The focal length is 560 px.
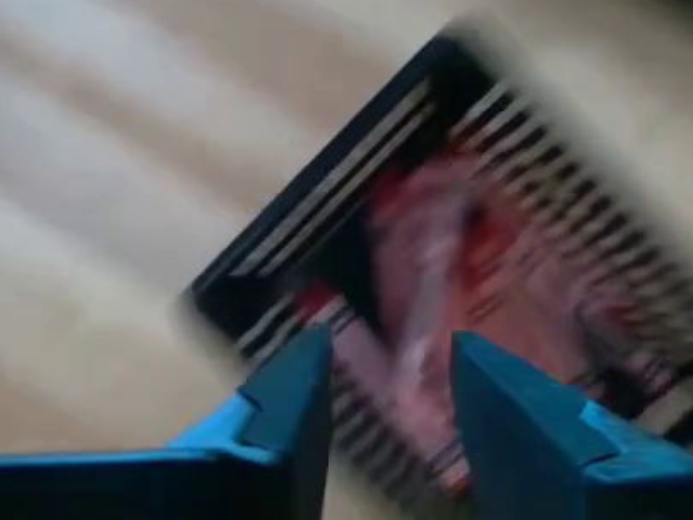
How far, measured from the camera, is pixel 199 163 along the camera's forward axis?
211 millimetres

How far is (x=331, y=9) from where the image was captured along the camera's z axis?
0.665 ft

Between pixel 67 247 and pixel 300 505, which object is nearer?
pixel 300 505

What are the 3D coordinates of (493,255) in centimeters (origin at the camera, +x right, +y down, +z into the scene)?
(5.1, -0.2, 19.3)

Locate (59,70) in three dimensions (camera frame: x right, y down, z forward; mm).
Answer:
(-109, -72, 210)

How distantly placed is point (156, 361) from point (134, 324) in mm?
17

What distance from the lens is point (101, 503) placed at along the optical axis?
0.118 feet

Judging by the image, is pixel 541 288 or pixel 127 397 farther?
pixel 127 397

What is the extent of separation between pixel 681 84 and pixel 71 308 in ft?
0.808

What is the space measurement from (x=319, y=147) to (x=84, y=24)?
100 mm

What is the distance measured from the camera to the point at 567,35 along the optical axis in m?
0.200

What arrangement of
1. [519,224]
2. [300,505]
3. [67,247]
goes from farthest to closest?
[67,247] → [519,224] → [300,505]

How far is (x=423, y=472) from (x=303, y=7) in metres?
0.171

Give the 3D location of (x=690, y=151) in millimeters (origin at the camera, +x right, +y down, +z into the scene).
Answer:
(127, -40, 202)

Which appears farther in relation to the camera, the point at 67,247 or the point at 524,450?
the point at 67,247

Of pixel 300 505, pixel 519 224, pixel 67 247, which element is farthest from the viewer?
pixel 67 247

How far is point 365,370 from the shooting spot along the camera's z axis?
0.190 m

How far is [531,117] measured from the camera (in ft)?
0.530

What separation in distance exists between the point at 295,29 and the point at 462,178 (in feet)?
0.272

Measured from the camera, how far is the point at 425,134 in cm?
18.0

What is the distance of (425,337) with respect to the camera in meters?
0.194

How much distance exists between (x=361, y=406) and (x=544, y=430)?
0.125 metres

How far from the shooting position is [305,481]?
0.232 feet
